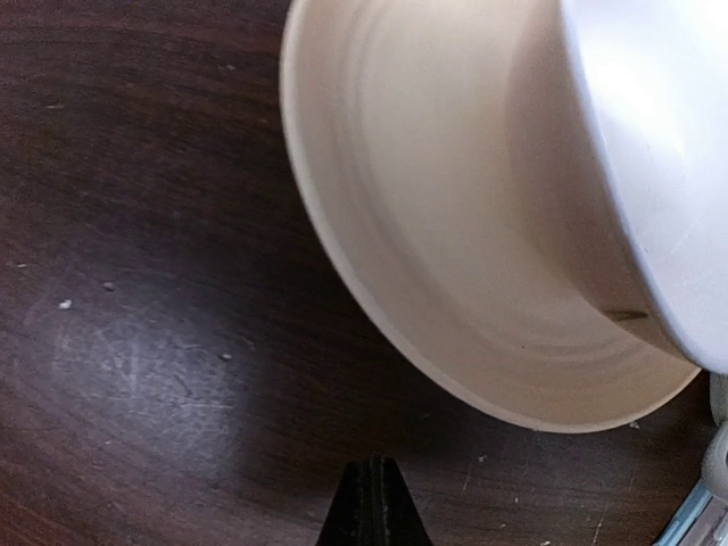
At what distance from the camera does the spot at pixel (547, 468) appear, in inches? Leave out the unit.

4.9

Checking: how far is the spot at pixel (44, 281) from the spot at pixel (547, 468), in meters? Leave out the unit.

0.193

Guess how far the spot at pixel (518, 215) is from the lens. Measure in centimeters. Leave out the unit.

11.4

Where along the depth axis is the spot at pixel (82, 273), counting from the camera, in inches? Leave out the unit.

3.9

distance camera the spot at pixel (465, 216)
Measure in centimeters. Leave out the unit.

11.5

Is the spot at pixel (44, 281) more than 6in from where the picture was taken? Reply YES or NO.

NO.

